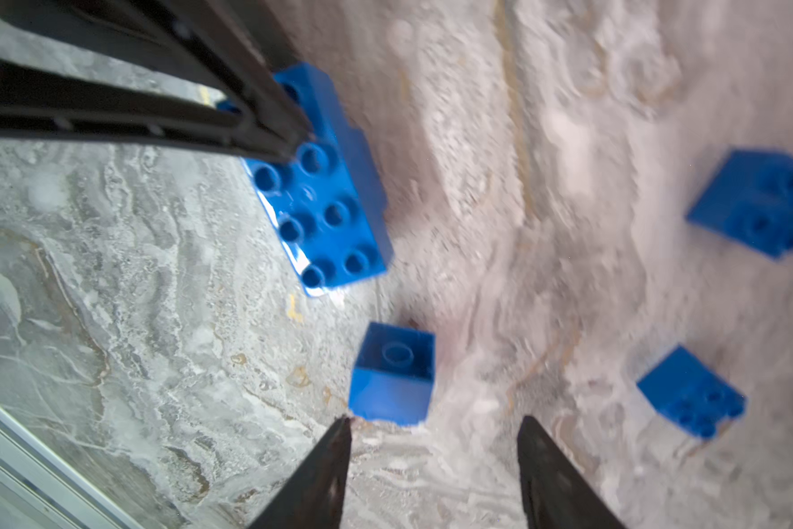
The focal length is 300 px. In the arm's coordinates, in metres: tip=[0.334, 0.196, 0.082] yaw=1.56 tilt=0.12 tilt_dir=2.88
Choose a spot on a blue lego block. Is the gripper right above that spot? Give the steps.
Blue lego block: pixel (395, 364)
Spot straight below the gripper: (430, 379)
Error right in the picture ≈ -0.014 m
Error up in the picture ≈ 0.004 m
Picture right, in the arm's axes = (cos(yaw), sin(yaw)) = (cos(1.56), sin(1.56)) = (0.011, 1.000)
Picture up, in the arm's axes = (-sin(yaw), cos(yaw)) = (-1.000, 0.011)
Move = error right × picture right + error up × picture up = -0.014 × (0.011, 1.000) + 0.004 × (-1.000, 0.011) = (-0.004, -0.014) m
New position = tip + move = (0.334, 0.196) + (-0.004, -0.014) = (0.330, 0.182) m
Distance to move = √((-0.004)² + (-0.014)²) = 0.015 m
Lined up (within 0.02 m)? 0.015 < 0.02, so yes
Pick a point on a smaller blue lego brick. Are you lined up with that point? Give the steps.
Smaller blue lego brick: pixel (687, 394)
Spot straight below the gripper: (430, 379)
Error right in the picture ≈ 0.128 m
Error up in the picture ≈ -0.027 m
Picture right, in the arm's axes = (cos(yaw), sin(yaw)) = (cos(1.56), sin(1.56)) = (0.011, 1.000)
Picture up, in the arm's axes = (-sin(yaw), cos(yaw)) = (-1.000, 0.011)
Move = error right × picture right + error up × picture up = 0.128 × (0.011, 1.000) + (-0.027) × (-1.000, 0.011) = (0.028, 0.128) m
New position = tip + move = (0.334, 0.196) + (0.028, 0.128) = (0.362, 0.324) m
Distance to move = √(0.028² + 0.128²) = 0.131 m
Lined up (within 0.02 m)? 0.131 ≥ 0.02, so no
